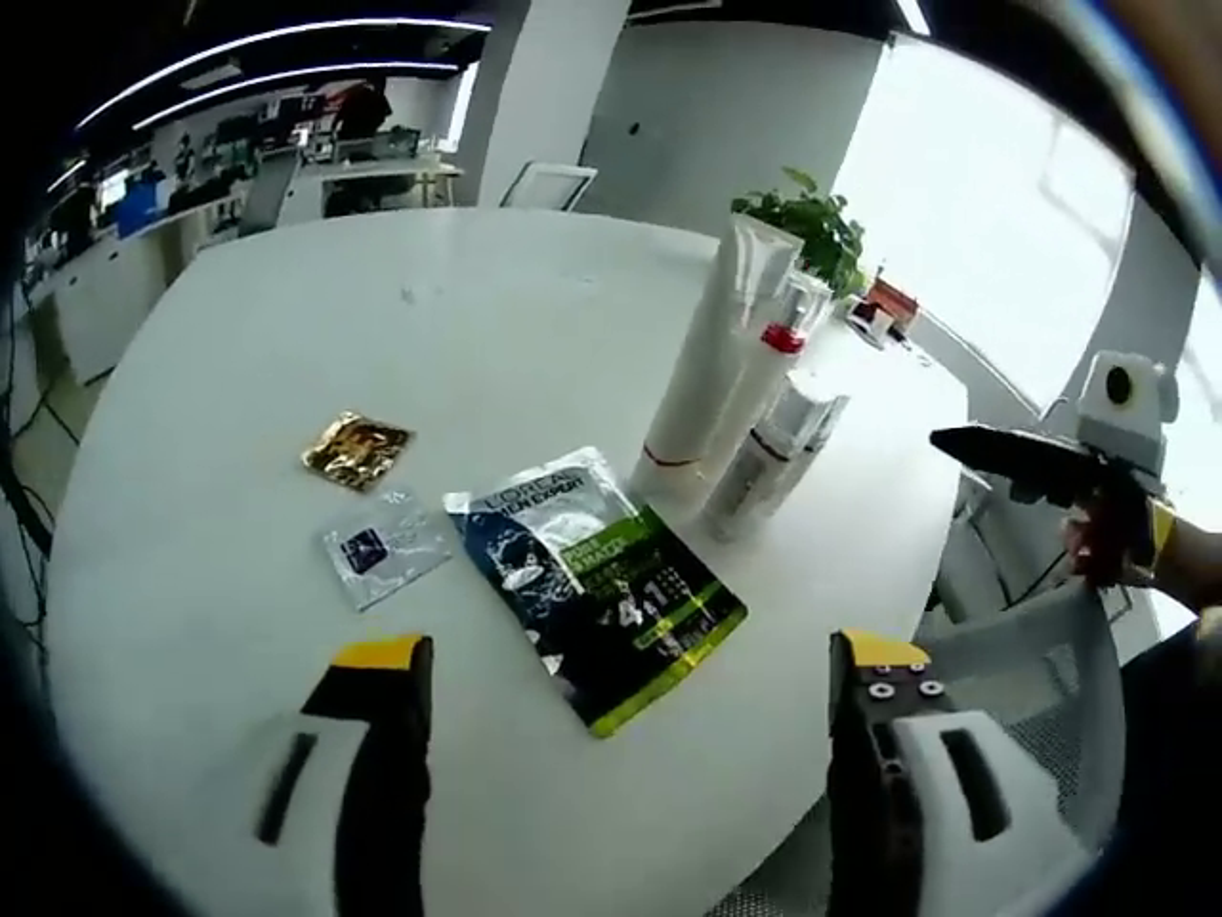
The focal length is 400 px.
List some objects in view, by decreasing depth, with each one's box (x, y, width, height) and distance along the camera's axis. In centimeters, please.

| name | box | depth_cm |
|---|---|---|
| white office chair | [500, 160, 98, 52] | 112.7 |
| green potted plant | [731, 166, 136, 134] | 75.0 |
| white squeeze tube | [699, 271, 132, 222] | 23.4 |
| gold foil sachet | [302, 411, 112, 80] | 23.4 |
| green black face mask packet | [445, 447, 302, 290] | 20.9 |
| white squeeze tube | [630, 214, 174, 298] | 17.5 |

